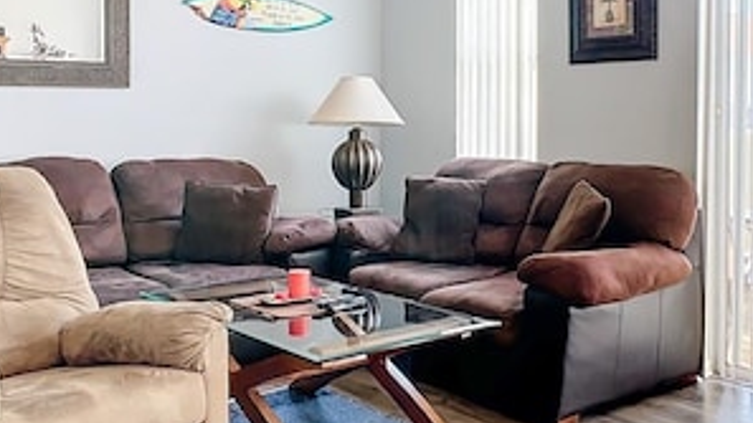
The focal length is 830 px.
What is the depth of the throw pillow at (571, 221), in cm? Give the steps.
Edges: (587, 181), (548, 253)
Real size ~ 34.1 cm
Apparent size = sqrt((587 - 548)**2 + (253 - 181)**2) = 82 px
Distance = focal length * real size / apparent size = 830 * 34.1 / 82 = 345.2 cm
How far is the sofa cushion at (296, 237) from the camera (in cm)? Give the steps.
Edges: (266, 241), (334, 238)
Real size ~ 35.0 cm
Apparent size = sqrt((334 - 266)**2 + (241 - 238)**2) = 68 px
Distance = focal length * real size / apparent size = 830 * 35.0 / 68 = 427.2 cm
